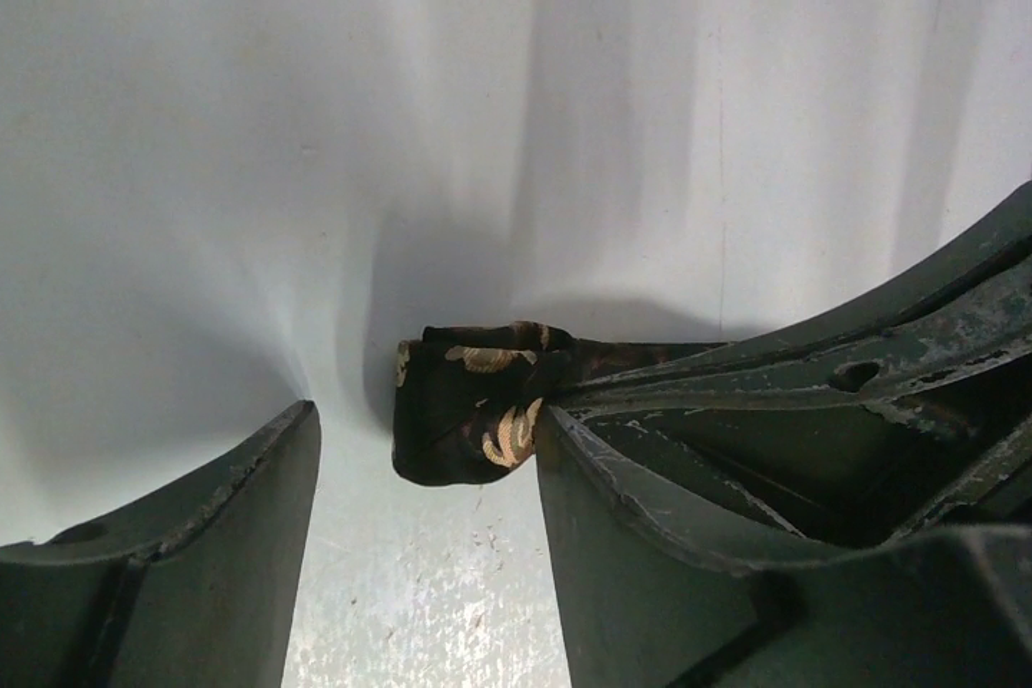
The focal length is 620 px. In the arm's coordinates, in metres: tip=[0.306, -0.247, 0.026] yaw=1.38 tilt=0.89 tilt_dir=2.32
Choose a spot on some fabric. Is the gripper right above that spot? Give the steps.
Fabric: pixel (480, 376)
Going straight down, the gripper lands at: (420, 416)
Error right in the image ~ 0.012 m
Error up in the image ~ 0.011 m
Image right, in the arm's axes = (cos(yaw), sin(yaw)) = (cos(1.38), sin(1.38)) = (0.190, 0.982)
Image up, in the arm's axes = (-sin(yaw), cos(yaw)) = (-0.982, 0.190)
Move = error right * image right + error up * image up = 0.012 * (0.190, 0.982) + 0.011 * (-0.982, 0.190) = (-0.009, 0.014) m
Goal = tip + move = (0.306, -0.247) + (-0.009, 0.014) = (0.297, -0.233) m
Distance to move = sqrt((-0.009)**2 + 0.014**2) = 0.017 m
Lined up (within 0.02 m)? 0.017 < 0.02, so yes
